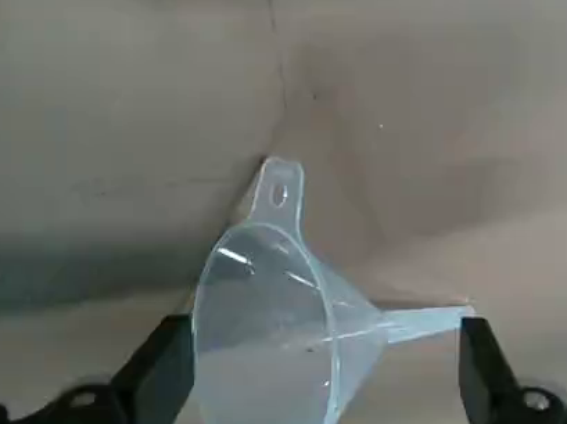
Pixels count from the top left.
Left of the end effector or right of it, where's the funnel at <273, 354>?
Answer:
Left
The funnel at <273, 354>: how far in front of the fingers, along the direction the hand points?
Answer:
Roughly 0.049 m
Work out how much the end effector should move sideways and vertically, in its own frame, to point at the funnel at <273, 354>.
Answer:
0.025 m to the left, then 0.031 m down
